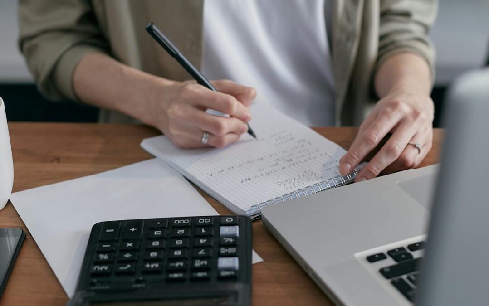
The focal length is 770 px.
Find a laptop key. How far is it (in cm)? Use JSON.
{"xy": [400, 268], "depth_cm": 59.6}
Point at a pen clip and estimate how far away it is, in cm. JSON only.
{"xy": [161, 39], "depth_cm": 80.4}
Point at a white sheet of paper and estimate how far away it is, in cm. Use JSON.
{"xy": [102, 203], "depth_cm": 72.4}
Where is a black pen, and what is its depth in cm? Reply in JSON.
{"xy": [182, 60], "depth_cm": 82.2}
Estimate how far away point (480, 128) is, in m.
0.44
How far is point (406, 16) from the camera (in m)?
1.08
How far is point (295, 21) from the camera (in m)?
1.07
